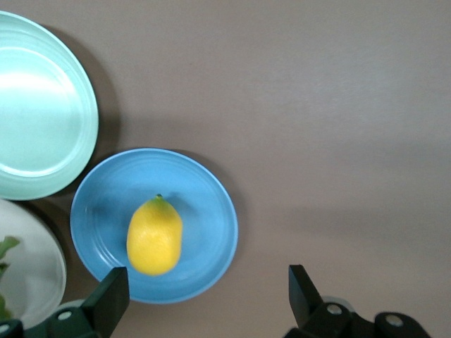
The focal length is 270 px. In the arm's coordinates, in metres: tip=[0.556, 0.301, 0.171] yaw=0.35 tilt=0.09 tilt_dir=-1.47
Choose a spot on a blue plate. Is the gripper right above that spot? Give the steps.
Blue plate: at (129, 179)
Where the gripper would land: (219, 193)
Gap right in the picture: about -0.108 m
Gap up in the picture: about 0.016 m
Picture right, in the arm's axes = (cos(yaw), sin(yaw)) = (cos(0.35), sin(0.35)) = (0.939, 0.343)
Picture up, in the arm's axes = (-sin(yaw), cos(yaw)) = (-0.343, 0.939)
Move = gap right * picture right + gap up * picture up = -0.108 * (0.939, 0.343) + 0.016 * (-0.343, 0.939) = (-0.107, -0.022) m
Goal = tip + move = (0.556, 0.301) + (-0.107, -0.022) = (0.449, 0.279) m
Length of the move = sqrt((-0.107)^2 + (-0.022)^2) = 0.109 m
Lined up (within 0.02 m)? 0.109 >= 0.02, so no
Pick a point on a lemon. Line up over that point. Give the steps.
Lemon: at (153, 235)
Where the gripper would land: (219, 193)
Gap right in the picture: about -0.067 m
Gap up in the picture: about -0.032 m
Picture right, in the arm's axes = (cos(yaw), sin(yaw)) = (cos(0.35), sin(0.35)) = (0.939, 0.343)
Picture up, in the arm's axes = (-sin(yaw), cos(yaw)) = (-0.343, 0.939)
Move = gap right * picture right + gap up * picture up = -0.067 * (0.939, 0.343) + (-0.032) * (-0.343, 0.939) = (-0.052, -0.053) m
Goal = tip + move = (0.556, 0.301) + (-0.052, -0.053) = (0.504, 0.248) m
Length of the move = sqrt((-0.052)^2 + (-0.053)^2) = 0.074 m
Lined up before moving (within 0.02 m)? 0.074 >= 0.02, so no
